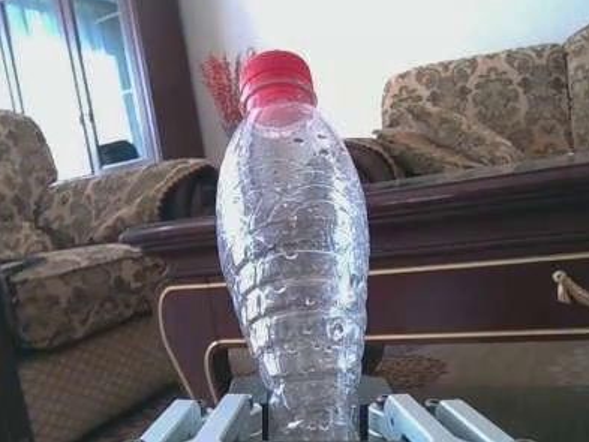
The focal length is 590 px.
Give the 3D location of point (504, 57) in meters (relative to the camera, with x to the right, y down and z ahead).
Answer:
(0.840, -0.653, 2.408)

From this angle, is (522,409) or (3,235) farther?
(3,235)

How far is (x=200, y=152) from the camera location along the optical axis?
3.316 meters

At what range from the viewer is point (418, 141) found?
2.069 m

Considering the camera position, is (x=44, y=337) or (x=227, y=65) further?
(x=227, y=65)

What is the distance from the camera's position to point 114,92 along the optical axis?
3160 mm

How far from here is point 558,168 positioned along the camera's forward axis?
65.5 centimetres

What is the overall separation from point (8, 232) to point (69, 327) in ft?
1.783

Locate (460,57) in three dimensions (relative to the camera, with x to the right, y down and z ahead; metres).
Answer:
(0.756, -0.742, 2.734)

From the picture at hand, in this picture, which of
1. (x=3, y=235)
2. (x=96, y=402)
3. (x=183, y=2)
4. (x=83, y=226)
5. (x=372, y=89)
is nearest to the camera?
(x=96, y=402)

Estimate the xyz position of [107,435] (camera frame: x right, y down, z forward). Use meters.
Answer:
(-0.459, 0.526, 1.395)

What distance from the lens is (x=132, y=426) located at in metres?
1.420

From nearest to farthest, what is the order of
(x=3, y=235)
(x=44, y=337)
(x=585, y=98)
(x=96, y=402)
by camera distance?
(x=44, y=337), (x=96, y=402), (x=3, y=235), (x=585, y=98)

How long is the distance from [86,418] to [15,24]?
9.335 ft

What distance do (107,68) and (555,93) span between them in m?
2.202

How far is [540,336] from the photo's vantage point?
71.7 cm

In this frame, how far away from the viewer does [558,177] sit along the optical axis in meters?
0.658

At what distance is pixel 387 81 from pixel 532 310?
205.2 cm

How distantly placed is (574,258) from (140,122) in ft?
8.750

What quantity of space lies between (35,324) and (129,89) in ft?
7.052

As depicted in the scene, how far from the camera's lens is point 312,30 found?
3.020 meters

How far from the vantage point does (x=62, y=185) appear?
1.946 metres

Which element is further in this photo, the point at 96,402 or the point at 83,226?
the point at 83,226
